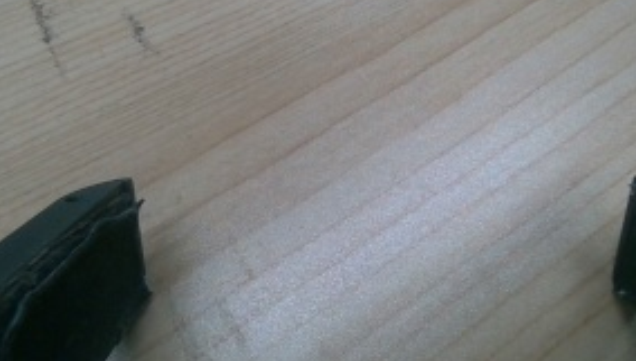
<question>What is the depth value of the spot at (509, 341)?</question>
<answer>9.2 cm</answer>
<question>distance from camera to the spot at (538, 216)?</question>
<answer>10.2 cm</answer>
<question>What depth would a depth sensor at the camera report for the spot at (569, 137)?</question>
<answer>10.9 cm</answer>
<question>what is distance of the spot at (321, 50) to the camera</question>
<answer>12.1 cm</answer>
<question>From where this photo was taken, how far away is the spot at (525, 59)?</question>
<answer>11.9 cm</answer>
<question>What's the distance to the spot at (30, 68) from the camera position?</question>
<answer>12.0 cm</answer>
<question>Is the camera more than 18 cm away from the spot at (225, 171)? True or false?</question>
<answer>False</answer>
